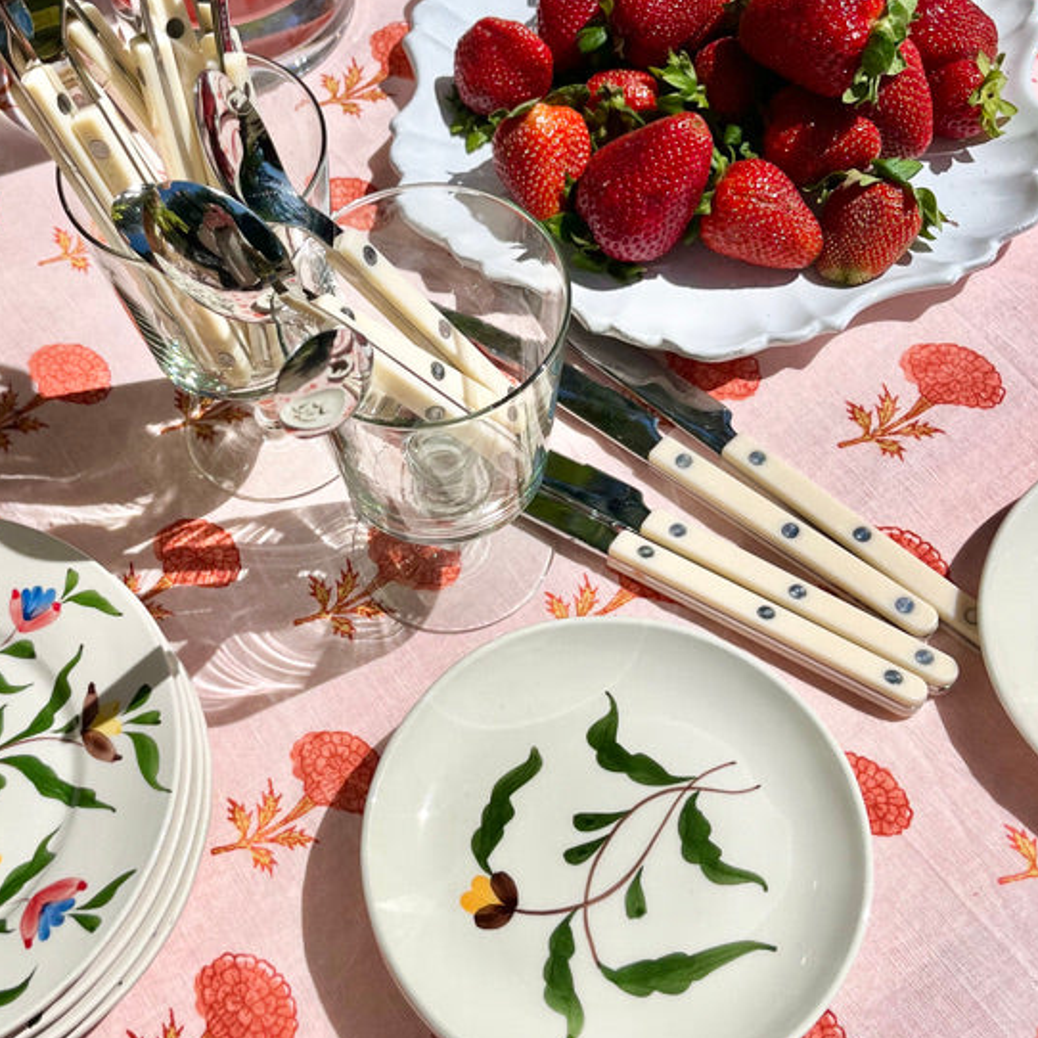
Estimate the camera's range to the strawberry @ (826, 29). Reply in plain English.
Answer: Close to 28.7 inches.
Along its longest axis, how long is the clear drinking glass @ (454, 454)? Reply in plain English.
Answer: I'd put the clear drinking glass @ (454, 454) at 5.6 inches.
